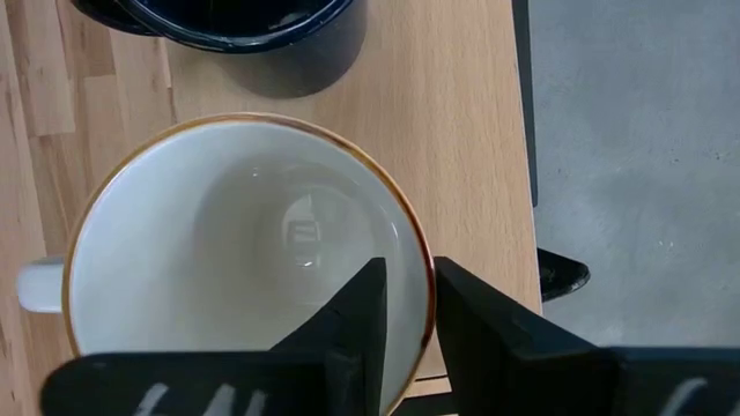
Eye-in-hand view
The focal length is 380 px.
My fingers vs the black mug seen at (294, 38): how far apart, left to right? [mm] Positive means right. -39
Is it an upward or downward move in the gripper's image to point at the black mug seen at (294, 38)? up
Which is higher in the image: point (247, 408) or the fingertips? the fingertips
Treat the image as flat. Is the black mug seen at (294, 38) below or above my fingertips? above
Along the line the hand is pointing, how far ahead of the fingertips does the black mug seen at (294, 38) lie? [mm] 42
